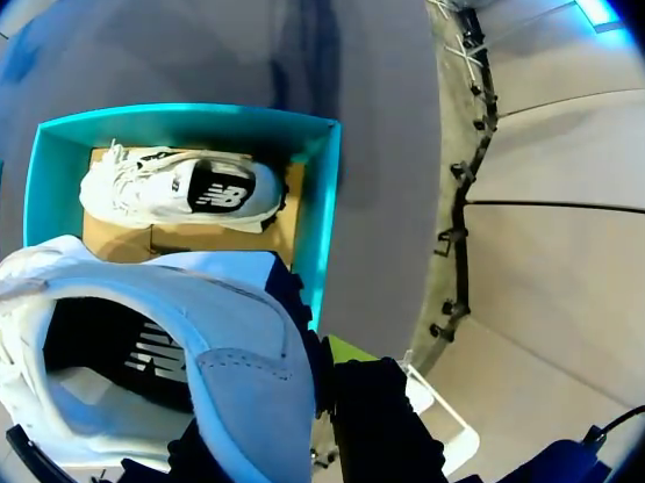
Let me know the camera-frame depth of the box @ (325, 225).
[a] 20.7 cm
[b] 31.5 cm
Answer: a
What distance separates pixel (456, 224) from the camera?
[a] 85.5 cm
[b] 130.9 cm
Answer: b
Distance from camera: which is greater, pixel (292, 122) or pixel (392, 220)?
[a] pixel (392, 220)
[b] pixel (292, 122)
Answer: a
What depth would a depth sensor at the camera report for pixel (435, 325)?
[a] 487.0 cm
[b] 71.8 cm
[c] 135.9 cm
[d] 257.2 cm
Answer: c
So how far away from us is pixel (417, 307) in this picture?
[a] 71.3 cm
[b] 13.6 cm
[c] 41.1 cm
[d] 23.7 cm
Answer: c
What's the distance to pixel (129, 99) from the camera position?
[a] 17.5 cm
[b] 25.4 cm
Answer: b
